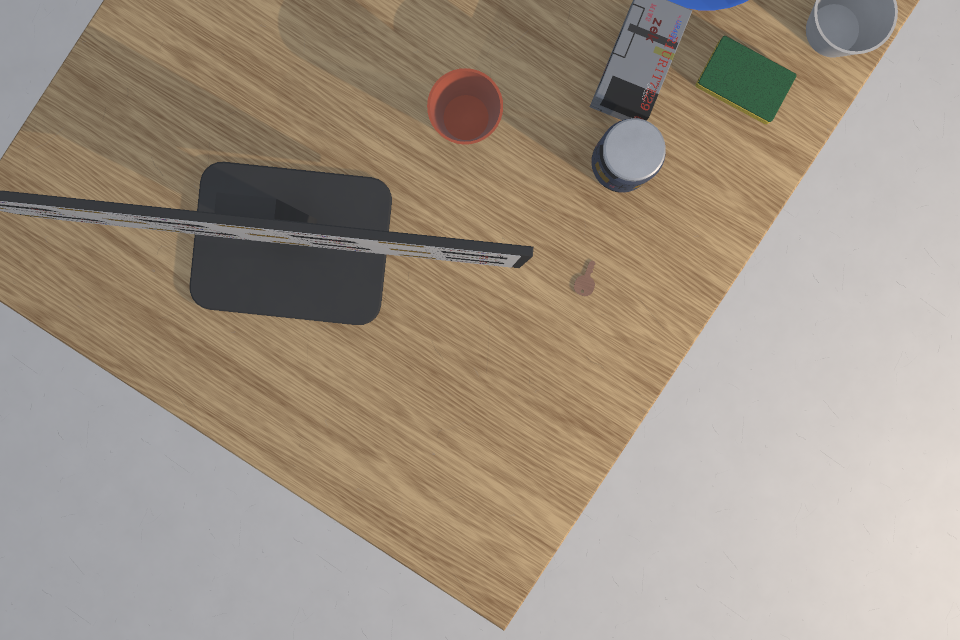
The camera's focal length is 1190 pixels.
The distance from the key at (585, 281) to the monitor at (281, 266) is 0.35 m.
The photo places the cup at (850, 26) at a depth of 1.36 m.
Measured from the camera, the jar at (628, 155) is 1.25 m away.
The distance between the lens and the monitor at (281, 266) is 1.35 m.
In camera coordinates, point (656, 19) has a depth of 1.29 m.
